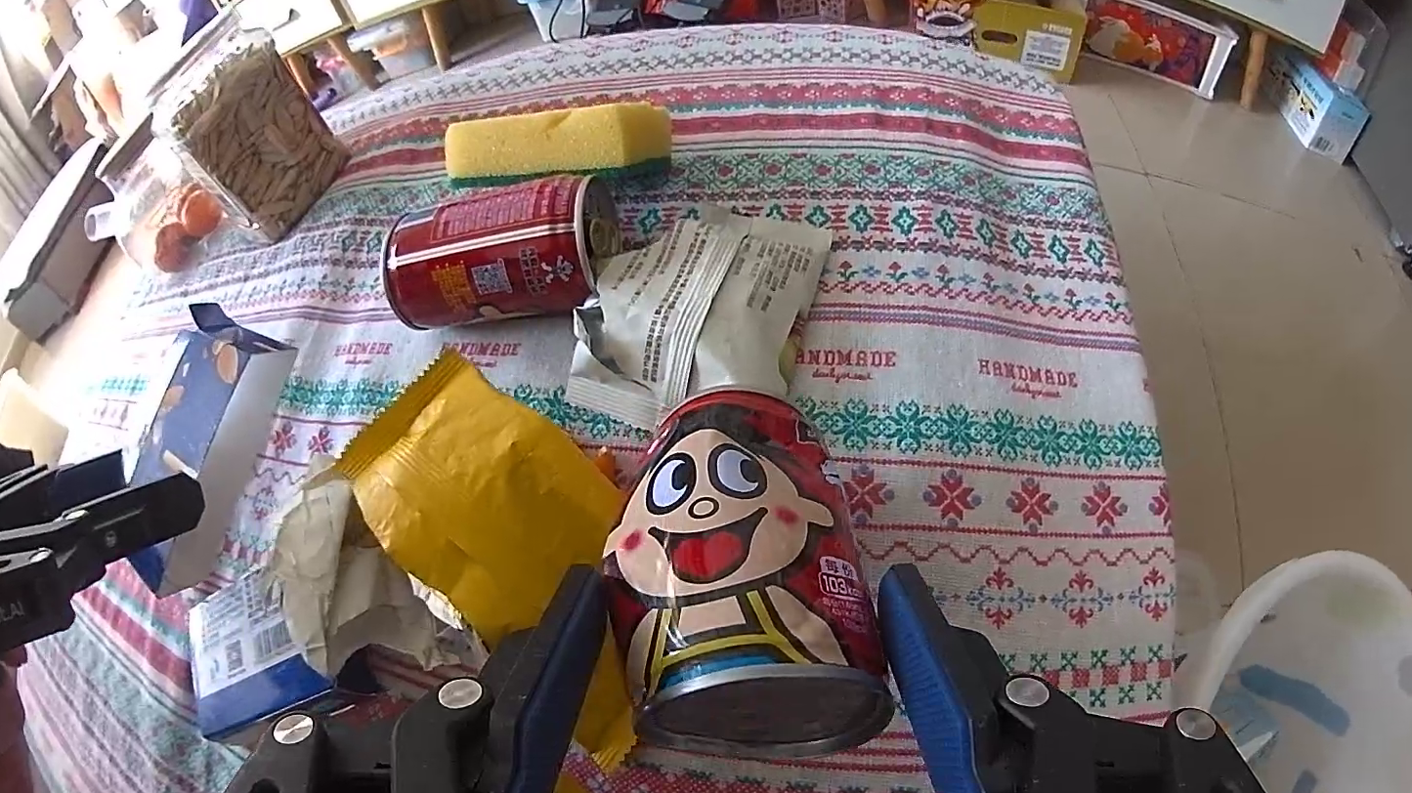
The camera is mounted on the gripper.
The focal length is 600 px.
How far should the jaws open to grab the red cartoon-face can at (743, 620)?
(A) 10.8 centimeters (B) 4.9 centimeters (C) 23.7 centimeters
(B)

Kindly provide the distance between the yellow wrapper at (477, 496) and the yellow sponge at (607, 140).
(A) 14.0 centimeters (B) 8.6 centimeters (C) 3.3 centimeters (D) 5.3 centimeters
(A)

i need the depth for the yellow wrapper at (477, 496)
(A) 24.3 centimeters (B) 4.9 centimeters (C) 8.4 centimeters (D) 14.2 centimeters
(D)

